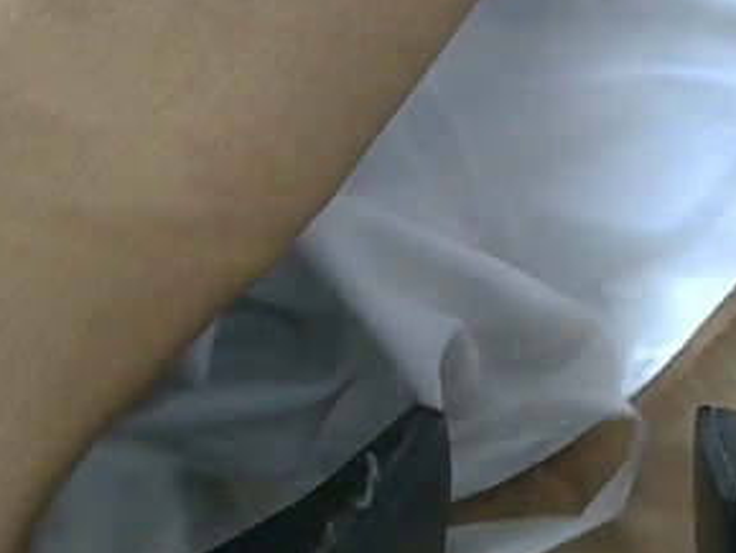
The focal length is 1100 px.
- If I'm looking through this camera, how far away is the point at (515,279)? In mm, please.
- The depth is 152 mm.
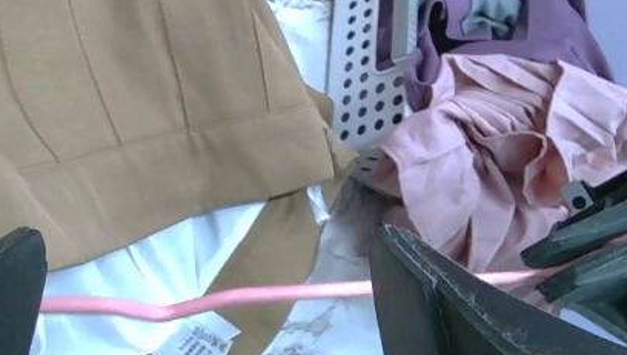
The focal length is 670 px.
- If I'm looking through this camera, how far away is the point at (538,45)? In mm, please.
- The depth is 514 mm.
